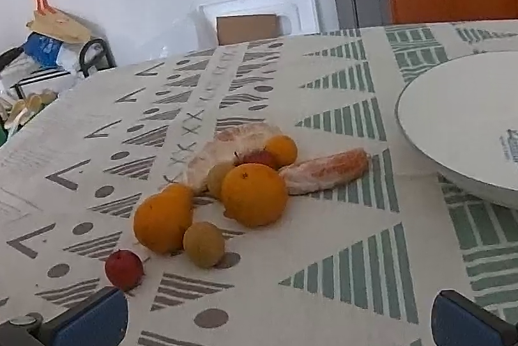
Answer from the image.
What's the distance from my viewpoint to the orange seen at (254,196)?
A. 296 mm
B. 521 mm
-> A.
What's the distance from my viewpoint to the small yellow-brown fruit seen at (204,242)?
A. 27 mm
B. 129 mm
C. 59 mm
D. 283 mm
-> D.
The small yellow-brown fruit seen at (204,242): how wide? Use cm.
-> 2.4 cm
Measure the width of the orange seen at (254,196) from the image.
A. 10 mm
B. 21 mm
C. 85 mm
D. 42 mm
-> D.
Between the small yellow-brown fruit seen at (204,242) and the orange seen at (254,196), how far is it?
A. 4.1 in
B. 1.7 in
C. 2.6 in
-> B.
